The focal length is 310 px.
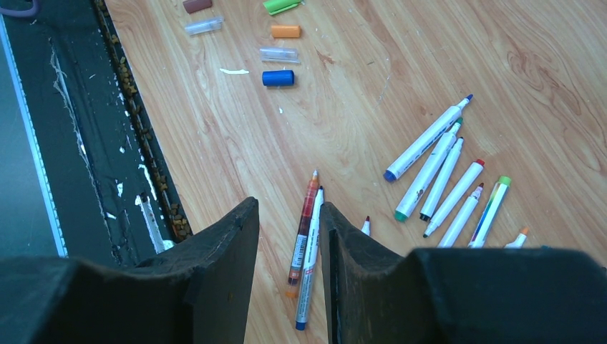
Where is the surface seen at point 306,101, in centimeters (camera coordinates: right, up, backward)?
(0.7, 7.1, -31.7)

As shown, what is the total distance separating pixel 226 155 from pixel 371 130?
0.151 meters

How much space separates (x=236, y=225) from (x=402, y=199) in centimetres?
21.0

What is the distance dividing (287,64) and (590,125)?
28.6 cm

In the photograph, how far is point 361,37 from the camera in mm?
318

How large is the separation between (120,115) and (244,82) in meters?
0.152

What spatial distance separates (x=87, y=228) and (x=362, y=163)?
30.3 centimetres

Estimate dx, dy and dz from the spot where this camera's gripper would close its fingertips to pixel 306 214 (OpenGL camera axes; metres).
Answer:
(0.011, -0.024, -0.143)

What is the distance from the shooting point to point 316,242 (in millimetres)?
286

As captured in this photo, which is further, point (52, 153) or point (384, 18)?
point (52, 153)

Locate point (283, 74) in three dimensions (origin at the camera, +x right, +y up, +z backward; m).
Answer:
(-0.017, 0.096, -0.310)

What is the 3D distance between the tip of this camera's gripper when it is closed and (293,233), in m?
0.155

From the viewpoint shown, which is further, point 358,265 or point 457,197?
point 457,197

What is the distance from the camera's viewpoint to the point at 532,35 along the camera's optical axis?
11.41 inches

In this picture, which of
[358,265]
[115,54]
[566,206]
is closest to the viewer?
[358,265]

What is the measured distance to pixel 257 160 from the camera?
1.035 ft

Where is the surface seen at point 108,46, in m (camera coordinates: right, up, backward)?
(-0.234, 0.151, -0.371)

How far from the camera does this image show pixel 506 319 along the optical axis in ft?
0.097

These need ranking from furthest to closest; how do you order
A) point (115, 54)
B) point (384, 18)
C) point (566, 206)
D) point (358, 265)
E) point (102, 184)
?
point (115, 54), point (102, 184), point (384, 18), point (566, 206), point (358, 265)

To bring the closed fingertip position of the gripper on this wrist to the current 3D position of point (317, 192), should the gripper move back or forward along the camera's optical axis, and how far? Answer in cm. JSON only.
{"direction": "forward", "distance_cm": 14.9}

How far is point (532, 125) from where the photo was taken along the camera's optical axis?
0.278m

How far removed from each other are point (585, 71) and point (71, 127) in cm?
53.6

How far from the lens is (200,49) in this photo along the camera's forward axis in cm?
34.7

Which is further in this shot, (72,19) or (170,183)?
(72,19)

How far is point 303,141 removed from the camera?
0.310 meters

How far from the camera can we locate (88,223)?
334 millimetres

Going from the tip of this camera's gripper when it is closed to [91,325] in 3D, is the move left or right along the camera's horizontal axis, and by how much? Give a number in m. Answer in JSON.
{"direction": "left", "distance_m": 0.020}
